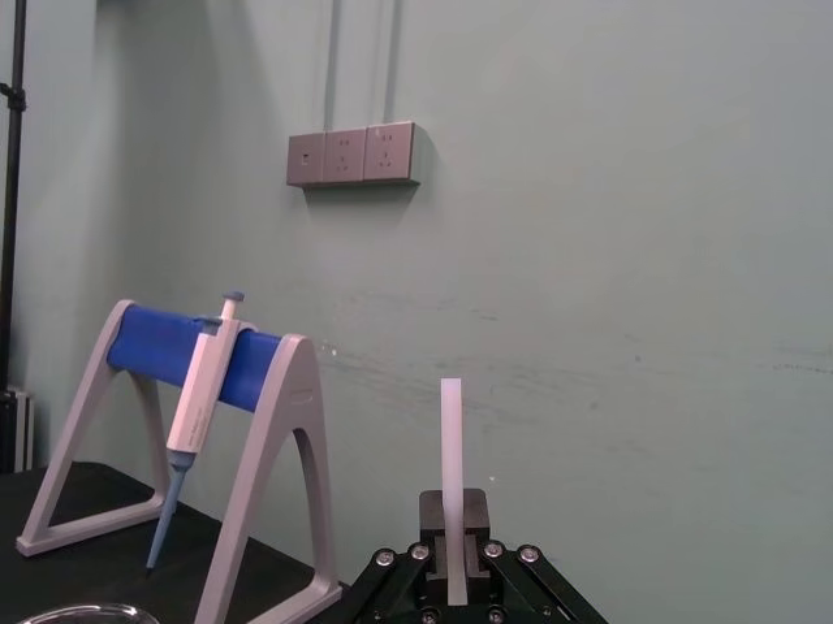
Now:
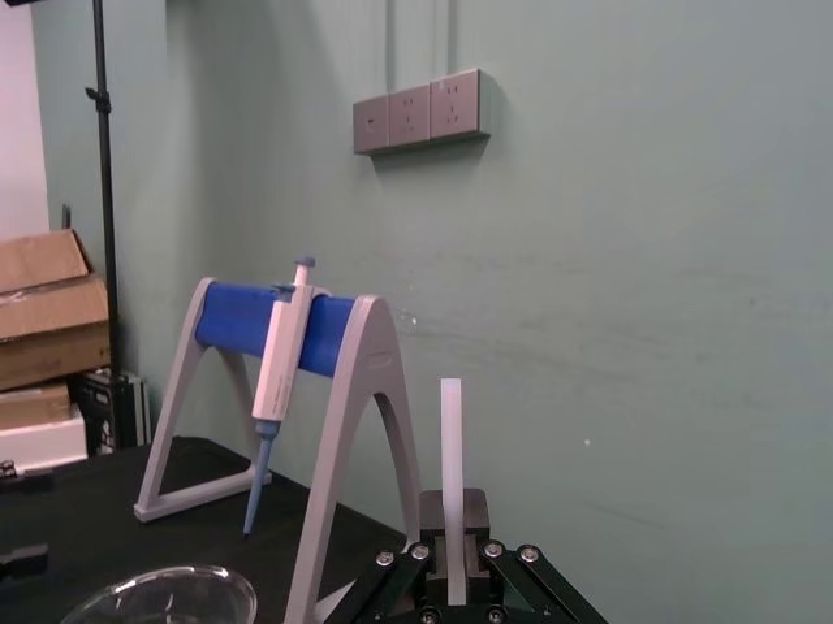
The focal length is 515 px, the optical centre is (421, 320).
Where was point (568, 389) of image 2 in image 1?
[477, 427]
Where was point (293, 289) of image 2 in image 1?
[219, 322]
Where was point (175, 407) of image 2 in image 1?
[77, 431]
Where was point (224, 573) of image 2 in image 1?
[133, 612]
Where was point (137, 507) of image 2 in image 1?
[20, 540]
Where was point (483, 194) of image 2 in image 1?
[410, 237]
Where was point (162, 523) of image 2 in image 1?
[48, 557]
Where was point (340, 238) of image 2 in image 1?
[265, 265]
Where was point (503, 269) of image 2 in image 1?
[423, 310]
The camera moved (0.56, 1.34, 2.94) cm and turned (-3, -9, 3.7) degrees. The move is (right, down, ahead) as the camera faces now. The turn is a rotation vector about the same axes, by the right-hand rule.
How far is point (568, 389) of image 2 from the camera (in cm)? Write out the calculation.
Match in image 1: (477, 427)
Lens distortion: small
Corrected for the turn = (477, 427) rotated by (3, 9, -3.7) degrees = (566, 395)
Parallax in y = 395 - 389 = 6 px, too small to triangulate
Estimated depth ≈ 71.7 cm
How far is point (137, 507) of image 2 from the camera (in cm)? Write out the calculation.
Match in image 1: (20, 540)
Lens distortion: small
Corrected for the turn = (20, 540) rotated by (3, 9, -3.7) degrees = (155, 509)
Parallax in x = 155 - 137 = 18 px
Pixels from centre = 155 - 421 = -266 px
Depth = (focal length * move right - pixels from centre * move ahead) / parallax = (515 * 0.56 - (-266) * 2.94) / 18 = (288.4 - (-782.04)) / 18 = 1070.44 / 18 = 59.5 cm
